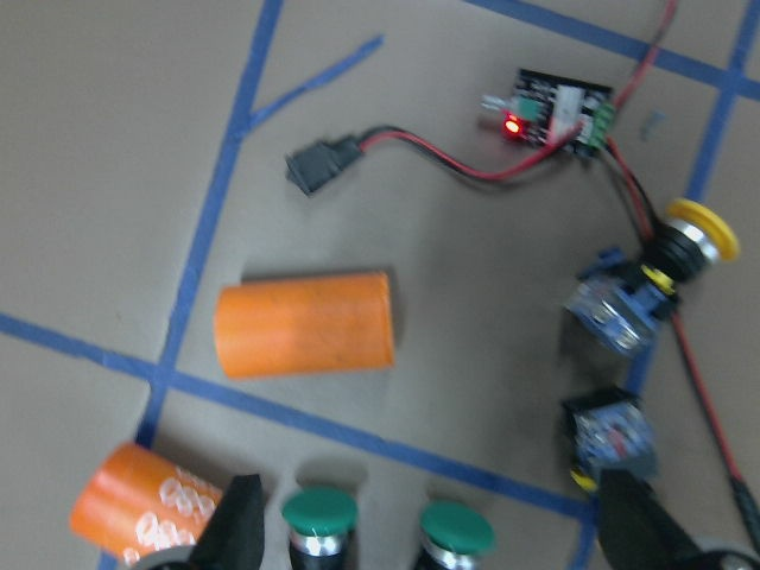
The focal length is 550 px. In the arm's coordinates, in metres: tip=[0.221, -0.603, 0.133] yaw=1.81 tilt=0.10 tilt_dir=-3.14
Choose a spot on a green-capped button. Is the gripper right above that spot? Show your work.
Green-capped button: pixel (323, 511)
Spot straight below the gripper: (402, 390)
Offset right in the image ≈ -0.041 m
Offset up in the image ≈ -0.055 m
Image right, in the arm's axes = (cos(yaw), sin(yaw)) = (cos(1.81), sin(1.81)) = (-0.237, 0.972)
Image up, in the arm's axes = (-sin(yaw), cos(yaw)) = (-0.972, -0.237)
Move = offset right × image right + offset up × image up = -0.041 × (-0.237, 0.972) + (-0.055) × (-0.972, -0.237) = (0.063, -0.027) m
Goal = tip + move = (0.221, -0.603) + (0.063, -0.027) = (0.284, -0.630) m
Distance to move = √(0.063² + (-0.027)²) = 0.069 m
Lined up (within 0.02 m)? 0.069 ≥ 0.02, so no
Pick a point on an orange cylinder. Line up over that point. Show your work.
Orange cylinder: pixel (315, 323)
Spot straight below the gripper: (402, 390)
Offset right in the image ≈ -0.041 m
Offset up in the image ≈ 0.040 m
Image right, in the arm's axes = (cos(yaw), sin(yaw)) = (cos(1.81), sin(1.81)) = (-0.237, 0.972)
Image up, in the arm's axes = (-sin(yaw), cos(yaw)) = (-0.972, -0.237)
Move = offset right × image right + offset up × image up = -0.041 × (-0.237, 0.972) + 0.040 × (-0.972, -0.237) = (-0.029, -0.049) m
Goal = tip + move = (0.221, -0.603) + (-0.029, -0.049) = (0.192, -0.652) m
Distance to move = √((-0.029)² + (-0.049)²) = 0.057 m
Already lined up (within 0.02 m)? 0.057 ≥ 0.02, so no
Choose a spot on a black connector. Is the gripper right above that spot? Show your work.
Black connector: pixel (317, 163)
Spot straight below the gripper: (402, 390)
Offset right in the image ≈ -0.041 m
Offset up in the image ≈ 0.118 m
Image right, in the arm's axes = (cos(yaw), sin(yaw)) = (cos(1.81), sin(1.81)) = (-0.237, 0.972)
Image up, in the arm's axes = (-sin(yaw), cos(yaw)) = (-0.972, -0.237)
Move = offset right × image right + offset up × image up = -0.041 × (-0.237, 0.972) + 0.118 × (-0.972, -0.237) = (-0.105, -0.068) m
Goal = tip + move = (0.221, -0.603) + (-0.105, -0.068) = (0.116, -0.671) m
Distance to move = √((-0.105)² + (-0.068)²) = 0.125 m
Lined up (within 0.02 m)? 0.125 ≥ 0.02, so no
